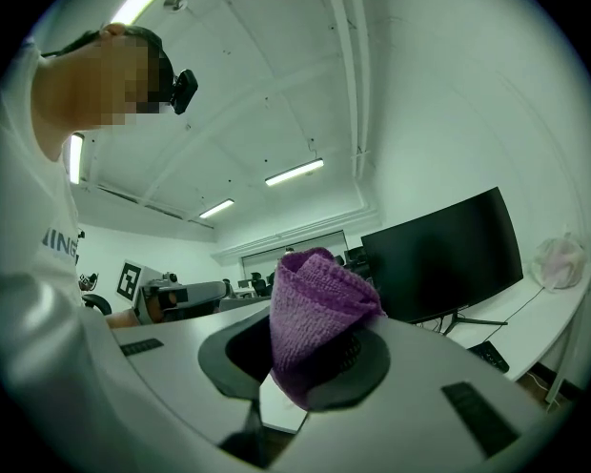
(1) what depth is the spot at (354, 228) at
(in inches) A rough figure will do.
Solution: It's about 148 inches away.
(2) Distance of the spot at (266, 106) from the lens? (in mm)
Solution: 1713 millimeters, roughly.
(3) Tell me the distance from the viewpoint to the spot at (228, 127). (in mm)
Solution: 1948 millimeters.
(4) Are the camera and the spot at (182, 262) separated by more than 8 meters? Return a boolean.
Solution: false
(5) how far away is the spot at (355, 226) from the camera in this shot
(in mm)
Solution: It's roughly 3758 millimeters from the lens.
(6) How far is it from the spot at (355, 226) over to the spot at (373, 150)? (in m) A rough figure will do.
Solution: 1.98 meters
